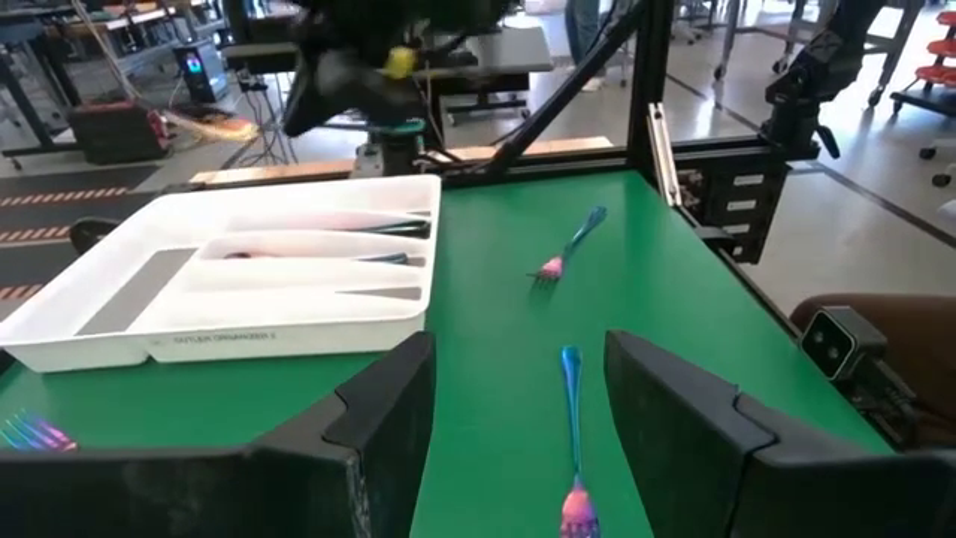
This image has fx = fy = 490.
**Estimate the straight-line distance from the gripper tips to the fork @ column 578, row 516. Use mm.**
246

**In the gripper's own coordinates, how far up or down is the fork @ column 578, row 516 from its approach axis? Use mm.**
195 down

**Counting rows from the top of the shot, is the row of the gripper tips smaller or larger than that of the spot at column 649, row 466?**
smaller

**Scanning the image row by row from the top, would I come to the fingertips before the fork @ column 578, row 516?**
yes

